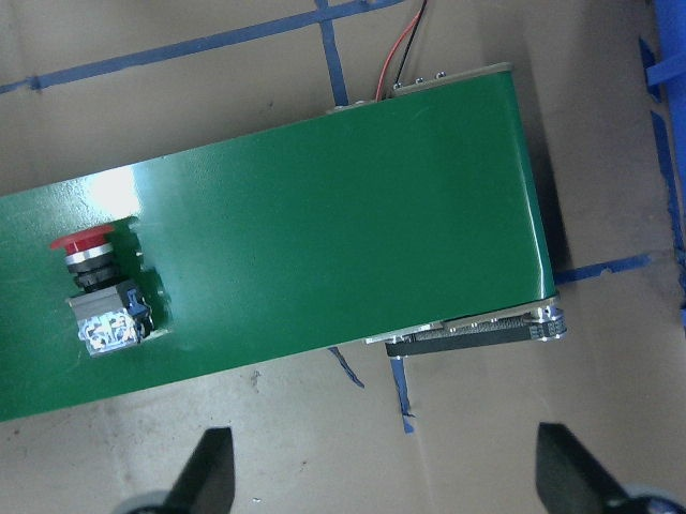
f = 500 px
Query: Depth estimate for pixel (506,207), please. A rough figure will do. Don't use digits.
Result: thirty-three centimetres
Query: Distance between pixel (303,343) and pixel (639,73) please
A rough figure will do. Don't use digits.
Result: thirty-three centimetres
Query: Is pixel (303,343) farther from the camera than pixel (479,466)?
Result: nope
Query: pixel (296,268) or pixel (639,73) nearer to camera
Result: pixel (296,268)
Query: From where this photo was taken, how far away is pixel (133,58)? A rough figure will do. Don't use digits.
Result: thirty-nine centimetres
Query: Q: distance between pixel (296,268) and pixel (506,207)? A rough figure will do. Don't use digits.
Result: fourteen centimetres
